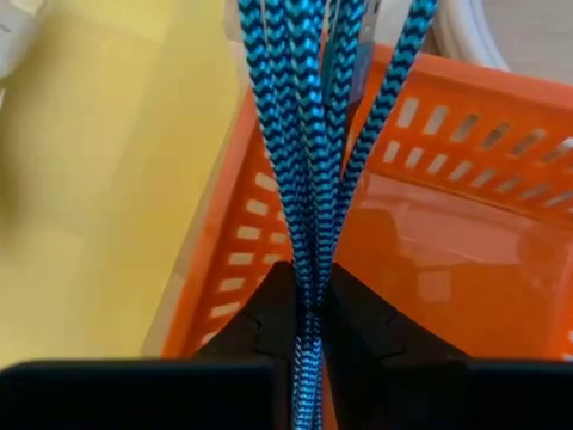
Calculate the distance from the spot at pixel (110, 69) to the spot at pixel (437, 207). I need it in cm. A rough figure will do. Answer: 13 cm
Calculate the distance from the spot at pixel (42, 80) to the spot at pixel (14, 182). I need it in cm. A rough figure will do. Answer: 4 cm
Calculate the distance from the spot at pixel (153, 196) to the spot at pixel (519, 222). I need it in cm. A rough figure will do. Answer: 13 cm
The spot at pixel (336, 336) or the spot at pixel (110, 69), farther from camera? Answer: The spot at pixel (110, 69)
